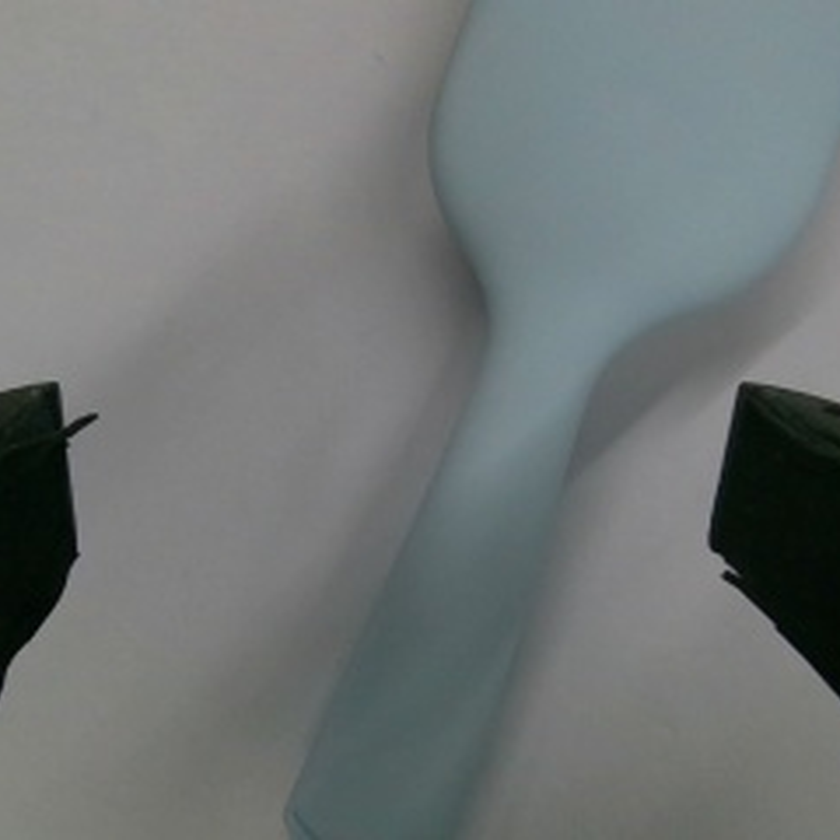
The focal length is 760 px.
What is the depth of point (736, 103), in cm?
13.2
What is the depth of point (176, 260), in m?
0.18
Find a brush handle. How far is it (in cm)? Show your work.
Location: (386, 785)
Opposite edges: (392, 573), (522, 625)
Apparent size = √((522 − 392)² + (625 − 573)²) = 140 px
Actual size ≈ 2.4 cm
Distance = focal length × actual size / apparent size = 760 × 2.4 / 140 = 13.0 cm
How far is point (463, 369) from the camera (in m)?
0.17
